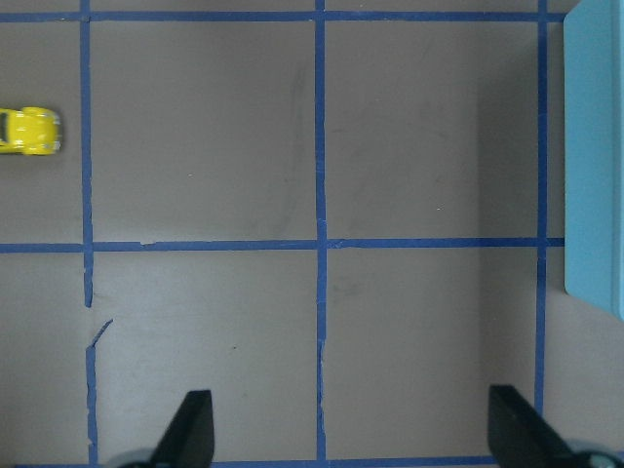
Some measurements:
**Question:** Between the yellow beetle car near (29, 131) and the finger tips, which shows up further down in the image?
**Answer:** the finger tips

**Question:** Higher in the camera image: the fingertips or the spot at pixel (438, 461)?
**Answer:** the fingertips

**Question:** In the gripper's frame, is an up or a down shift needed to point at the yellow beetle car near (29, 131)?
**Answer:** up

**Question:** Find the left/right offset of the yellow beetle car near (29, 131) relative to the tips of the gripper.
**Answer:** 29.9 centimeters left

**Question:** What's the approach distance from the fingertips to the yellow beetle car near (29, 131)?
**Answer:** 30.6 centimeters

